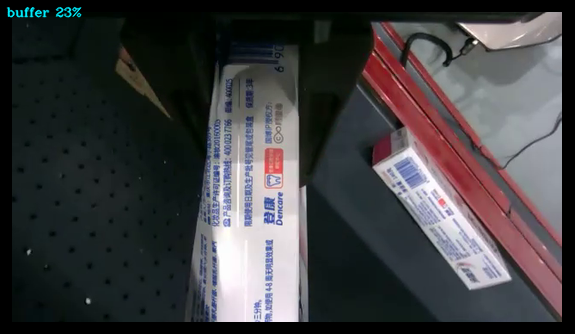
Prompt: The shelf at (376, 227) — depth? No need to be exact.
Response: Approximately 40 cm.

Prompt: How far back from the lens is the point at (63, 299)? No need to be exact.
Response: The camera is 29 cm from the point at (63, 299).

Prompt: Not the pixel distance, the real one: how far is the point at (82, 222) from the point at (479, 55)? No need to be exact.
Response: They're about 122 cm apart.

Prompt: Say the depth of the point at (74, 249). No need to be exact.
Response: 31 cm.

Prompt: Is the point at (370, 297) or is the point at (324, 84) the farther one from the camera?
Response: The point at (370, 297) sits farther back.

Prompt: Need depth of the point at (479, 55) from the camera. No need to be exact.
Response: Looks like 99 cm.

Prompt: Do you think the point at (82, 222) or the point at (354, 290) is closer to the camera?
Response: the point at (82, 222)

